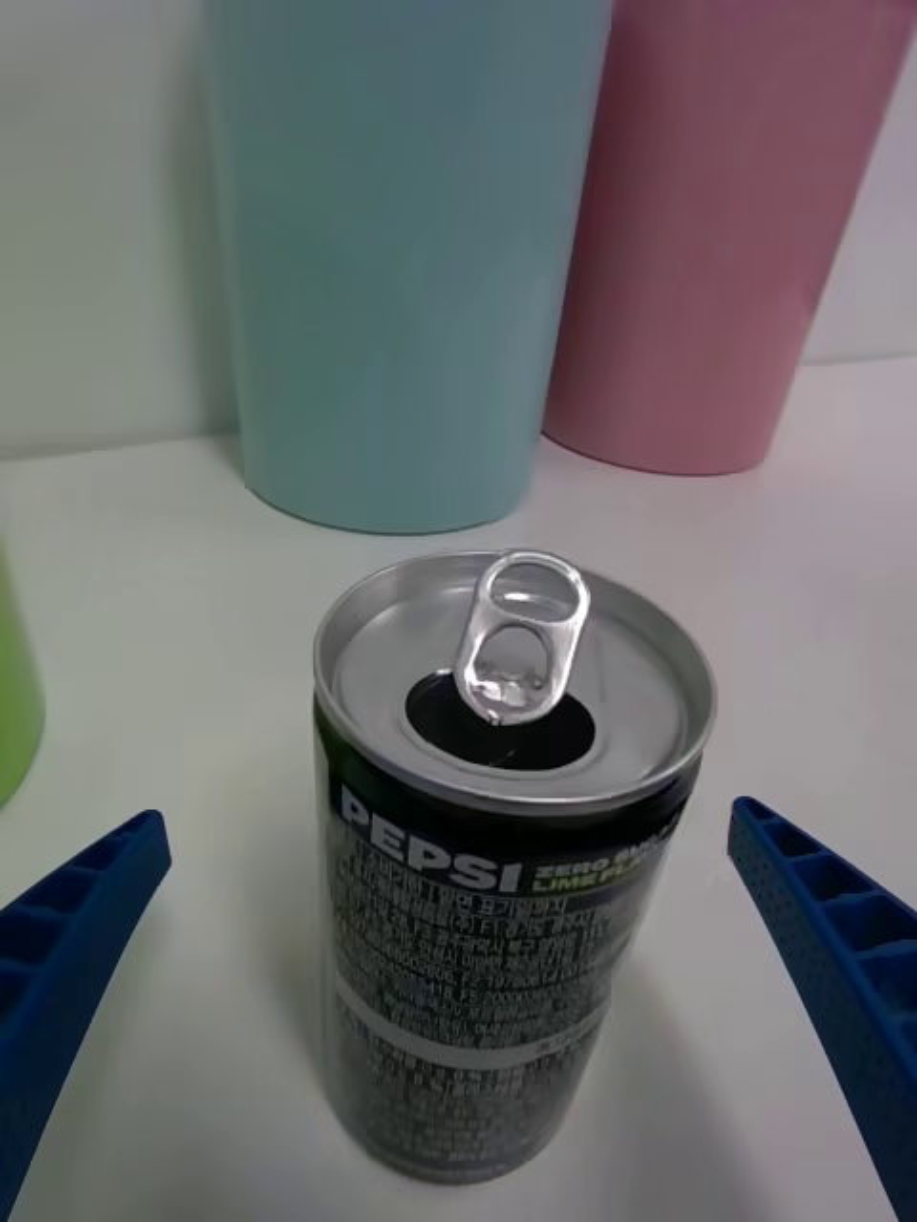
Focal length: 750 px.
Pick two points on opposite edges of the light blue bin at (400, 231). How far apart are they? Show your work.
Physical span: about 13.9 cm
Edge pixels: (228, 266), (566, 266)
Span in pixels = 566 - 228 = 338 px
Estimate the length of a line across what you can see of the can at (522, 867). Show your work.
Physical span: about 4.5 cm
Edge pixels: (323, 867), (658, 867)
Span in pixels = 658 - 323 = 335 px
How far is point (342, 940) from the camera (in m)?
0.107
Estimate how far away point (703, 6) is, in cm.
30.8
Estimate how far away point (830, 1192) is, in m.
0.135
